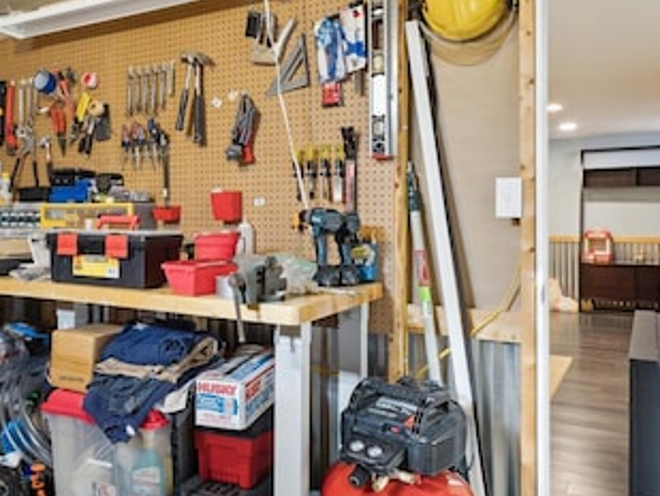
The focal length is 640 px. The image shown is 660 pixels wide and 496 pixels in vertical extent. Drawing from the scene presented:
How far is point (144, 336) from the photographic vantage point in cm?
219

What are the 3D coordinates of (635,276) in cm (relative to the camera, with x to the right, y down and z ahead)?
(384, 35, 891)

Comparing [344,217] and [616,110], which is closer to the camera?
[344,217]

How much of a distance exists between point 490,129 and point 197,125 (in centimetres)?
116

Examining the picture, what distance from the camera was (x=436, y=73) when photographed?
92.4 inches

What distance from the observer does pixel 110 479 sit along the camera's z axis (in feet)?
6.93

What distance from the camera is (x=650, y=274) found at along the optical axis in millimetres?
8891

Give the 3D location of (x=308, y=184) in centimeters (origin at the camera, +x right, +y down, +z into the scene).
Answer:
(-9, -25, 246)

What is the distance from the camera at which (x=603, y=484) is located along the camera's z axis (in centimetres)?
344

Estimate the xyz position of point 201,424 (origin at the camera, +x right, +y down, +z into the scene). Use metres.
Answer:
(-0.42, 0.57, 2.04)

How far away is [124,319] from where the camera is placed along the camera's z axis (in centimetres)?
287

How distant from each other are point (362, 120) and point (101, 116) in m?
1.29

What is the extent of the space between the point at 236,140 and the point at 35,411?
1.36 meters

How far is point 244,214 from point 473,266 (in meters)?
0.90

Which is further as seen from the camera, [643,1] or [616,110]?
[616,110]

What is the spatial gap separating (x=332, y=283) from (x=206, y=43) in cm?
121

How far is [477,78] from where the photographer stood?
2.29 meters

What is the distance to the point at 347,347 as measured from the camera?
2467 millimetres

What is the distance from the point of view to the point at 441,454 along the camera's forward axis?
70.9 inches

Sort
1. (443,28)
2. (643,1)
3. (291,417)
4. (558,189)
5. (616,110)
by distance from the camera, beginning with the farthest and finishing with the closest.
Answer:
(558,189)
(616,110)
(643,1)
(443,28)
(291,417)

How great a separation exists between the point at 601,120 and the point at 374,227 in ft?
20.9

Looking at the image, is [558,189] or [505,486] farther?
[558,189]

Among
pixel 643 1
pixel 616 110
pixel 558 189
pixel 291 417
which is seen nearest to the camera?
pixel 291 417
